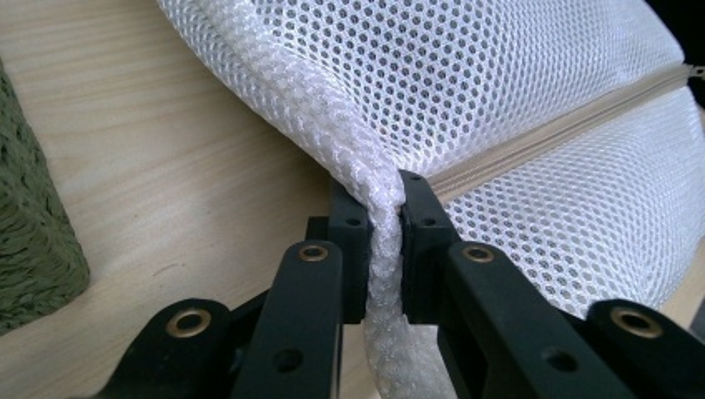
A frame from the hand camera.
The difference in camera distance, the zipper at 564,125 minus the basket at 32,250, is four inches.
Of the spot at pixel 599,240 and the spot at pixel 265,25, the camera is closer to the spot at pixel 265,25.
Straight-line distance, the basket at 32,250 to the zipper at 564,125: nine inches.
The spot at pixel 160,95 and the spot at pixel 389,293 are six inches apart.
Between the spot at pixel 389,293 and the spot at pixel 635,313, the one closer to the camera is the spot at pixel 635,313.
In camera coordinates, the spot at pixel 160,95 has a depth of seven inches.
